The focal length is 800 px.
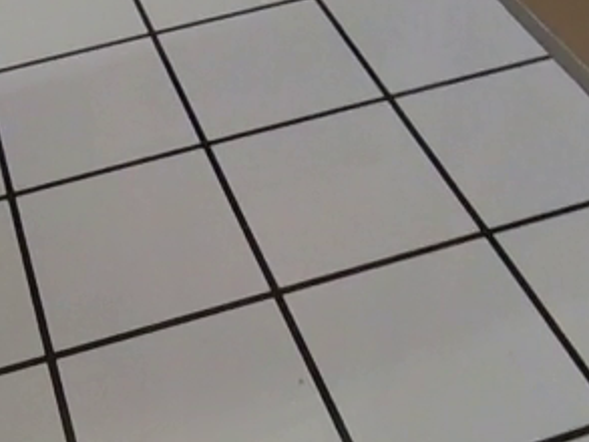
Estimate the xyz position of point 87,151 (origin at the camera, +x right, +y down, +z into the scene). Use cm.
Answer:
(-10.5, -3.5, 40.1)

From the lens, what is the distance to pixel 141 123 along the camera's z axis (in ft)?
1.367

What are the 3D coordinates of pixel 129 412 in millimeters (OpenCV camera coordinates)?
(-64, 75, 301)

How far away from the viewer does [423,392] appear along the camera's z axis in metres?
0.315

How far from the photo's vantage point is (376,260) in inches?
14.18

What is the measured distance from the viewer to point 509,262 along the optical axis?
1.190 feet

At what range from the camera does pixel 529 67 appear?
45.6cm

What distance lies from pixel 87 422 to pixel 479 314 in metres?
0.168

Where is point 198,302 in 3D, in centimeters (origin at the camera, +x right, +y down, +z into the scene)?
(-4.2, 3.5, 34.0)

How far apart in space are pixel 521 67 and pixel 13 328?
0.299 m

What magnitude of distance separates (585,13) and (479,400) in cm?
27.8

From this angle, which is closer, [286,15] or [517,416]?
[517,416]

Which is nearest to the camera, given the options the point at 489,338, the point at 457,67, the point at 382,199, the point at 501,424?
the point at 501,424

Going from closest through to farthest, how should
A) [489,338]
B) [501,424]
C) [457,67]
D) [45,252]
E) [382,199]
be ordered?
1. [501,424]
2. [489,338]
3. [45,252]
4. [382,199]
5. [457,67]

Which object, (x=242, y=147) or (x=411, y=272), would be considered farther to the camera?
(x=242, y=147)

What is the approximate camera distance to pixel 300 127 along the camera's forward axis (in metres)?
0.418

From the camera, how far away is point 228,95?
434 mm

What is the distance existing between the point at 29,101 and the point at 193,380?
20.1 centimetres

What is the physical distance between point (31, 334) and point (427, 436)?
6.56 inches

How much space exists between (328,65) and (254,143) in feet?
0.244

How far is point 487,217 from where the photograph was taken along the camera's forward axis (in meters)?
0.381

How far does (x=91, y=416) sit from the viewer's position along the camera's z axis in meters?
0.299

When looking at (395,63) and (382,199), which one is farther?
(395,63)
